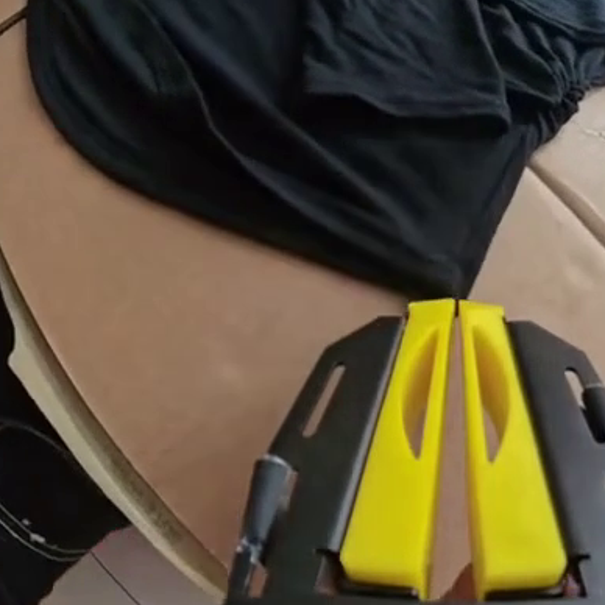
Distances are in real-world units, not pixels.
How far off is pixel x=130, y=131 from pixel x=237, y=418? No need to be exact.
roughly 199 millimetres
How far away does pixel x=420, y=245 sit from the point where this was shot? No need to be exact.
roughly 258 millimetres
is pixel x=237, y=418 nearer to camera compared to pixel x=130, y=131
yes
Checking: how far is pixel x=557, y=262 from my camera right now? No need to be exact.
roughly 269 millimetres
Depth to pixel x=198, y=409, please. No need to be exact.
roughly 240 millimetres
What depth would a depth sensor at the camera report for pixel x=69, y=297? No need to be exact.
roughly 259 millimetres
